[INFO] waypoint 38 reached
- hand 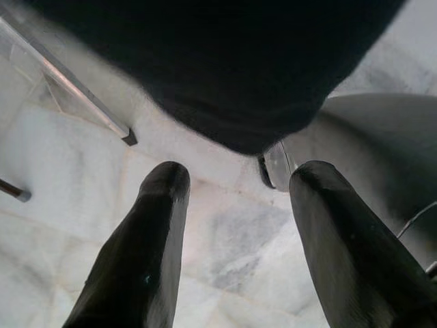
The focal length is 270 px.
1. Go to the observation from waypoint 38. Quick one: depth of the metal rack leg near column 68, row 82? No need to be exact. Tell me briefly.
About 428 mm from the camera.
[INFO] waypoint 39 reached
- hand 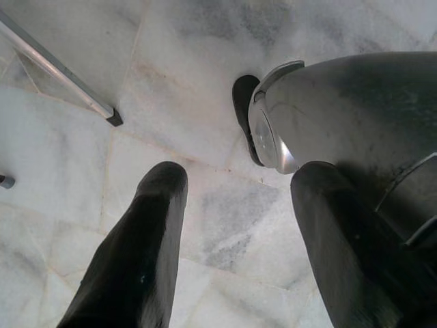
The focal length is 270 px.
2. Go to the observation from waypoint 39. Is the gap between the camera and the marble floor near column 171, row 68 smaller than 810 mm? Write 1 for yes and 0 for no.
1
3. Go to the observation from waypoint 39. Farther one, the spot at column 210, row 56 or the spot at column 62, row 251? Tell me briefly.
The spot at column 62, row 251 lies farther out.
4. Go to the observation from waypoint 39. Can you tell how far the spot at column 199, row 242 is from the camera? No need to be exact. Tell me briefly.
651 mm or so.
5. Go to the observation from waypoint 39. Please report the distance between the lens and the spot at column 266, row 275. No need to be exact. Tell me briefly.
Depth: 668 mm.
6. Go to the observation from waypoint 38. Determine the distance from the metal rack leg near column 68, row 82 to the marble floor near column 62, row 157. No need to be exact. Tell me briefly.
approx 254 mm
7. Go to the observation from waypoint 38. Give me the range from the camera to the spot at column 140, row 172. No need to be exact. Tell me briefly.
That's 616 mm.
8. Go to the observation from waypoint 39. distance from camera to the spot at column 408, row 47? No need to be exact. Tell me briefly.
536 mm.
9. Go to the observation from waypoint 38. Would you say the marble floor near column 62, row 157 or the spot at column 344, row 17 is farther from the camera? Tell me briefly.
The marble floor near column 62, row 157, it's more distant.
